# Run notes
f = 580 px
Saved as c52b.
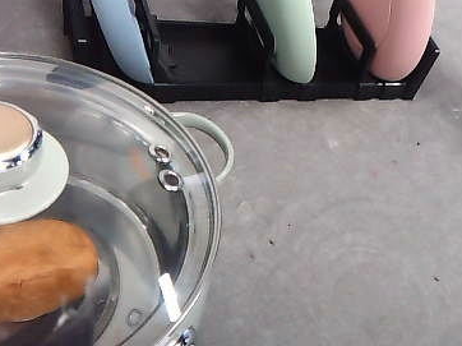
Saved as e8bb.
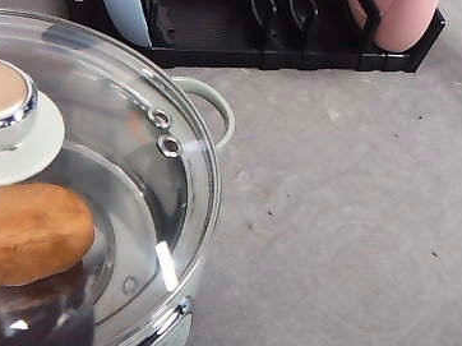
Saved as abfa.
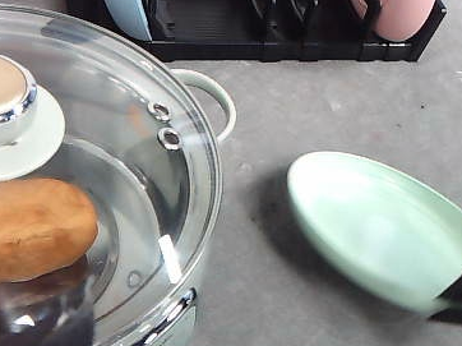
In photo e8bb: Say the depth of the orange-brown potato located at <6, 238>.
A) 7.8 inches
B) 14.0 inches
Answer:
B
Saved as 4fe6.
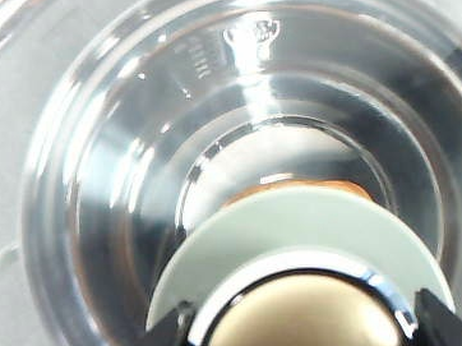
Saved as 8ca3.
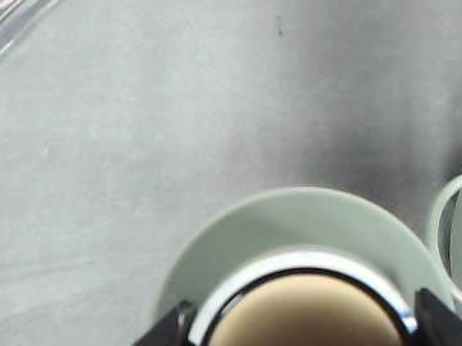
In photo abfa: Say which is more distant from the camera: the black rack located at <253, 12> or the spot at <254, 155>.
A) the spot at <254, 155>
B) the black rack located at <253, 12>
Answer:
B
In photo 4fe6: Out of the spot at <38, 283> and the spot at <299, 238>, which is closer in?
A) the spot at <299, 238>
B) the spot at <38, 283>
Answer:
A
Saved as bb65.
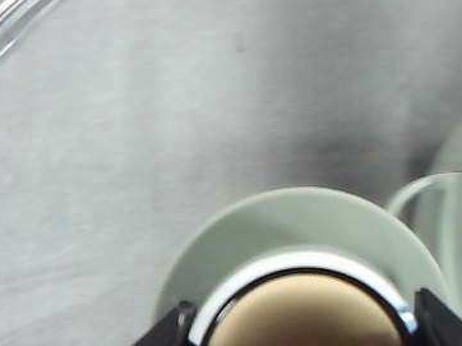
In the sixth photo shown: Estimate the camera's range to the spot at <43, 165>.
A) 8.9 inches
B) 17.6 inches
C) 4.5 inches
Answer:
B
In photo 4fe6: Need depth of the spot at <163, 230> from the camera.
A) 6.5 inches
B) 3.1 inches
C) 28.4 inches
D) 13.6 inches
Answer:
D
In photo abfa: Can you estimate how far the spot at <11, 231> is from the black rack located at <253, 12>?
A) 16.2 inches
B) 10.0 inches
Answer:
A
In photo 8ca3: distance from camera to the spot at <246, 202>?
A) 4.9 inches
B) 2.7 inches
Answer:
A
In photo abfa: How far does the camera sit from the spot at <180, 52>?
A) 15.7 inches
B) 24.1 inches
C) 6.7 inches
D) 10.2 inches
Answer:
B
